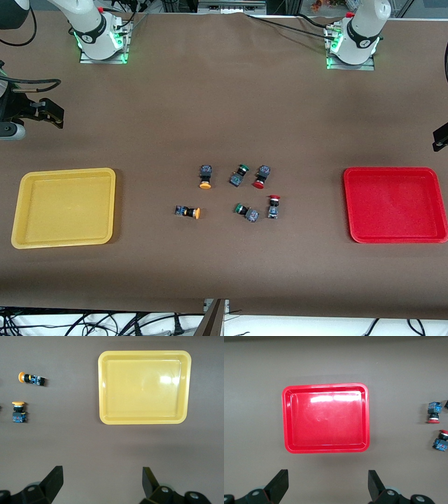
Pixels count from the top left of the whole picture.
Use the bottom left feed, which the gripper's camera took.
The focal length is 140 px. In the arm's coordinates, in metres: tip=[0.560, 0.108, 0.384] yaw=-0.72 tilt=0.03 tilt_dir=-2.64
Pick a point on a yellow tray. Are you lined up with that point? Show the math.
Yellow tray: pixel (144, 386)
Where the gripper would land: (110, 422)
Gap right in the image ≈ 0.135 m
Gap up in the image ≈ 0.134 m
Image right, in the arm's axes = (cos(yaw), sin(yaw)) = (cos(-0.72), sin(-0.72)) = (0.752, -0.659)
Image up, in the arm's axes = (-sin(yaw), cos(yaw)) = (0.659, 0.752)
Move = gap right × image right + gap up × image up = 0.135 × (0.752, -0.659) + 0.134 × (0.659, 0.752) = (0.190, 0.012) m
New position = tip + move = (0.560, 0.108) + (0.190, 0.012) = (0.750, 0.120) m
Length of the move = √(0.190² + 0.012²) = 0.190 m
Lined up (within 0.02 m)? 0.190 ≥ 0.02, so no
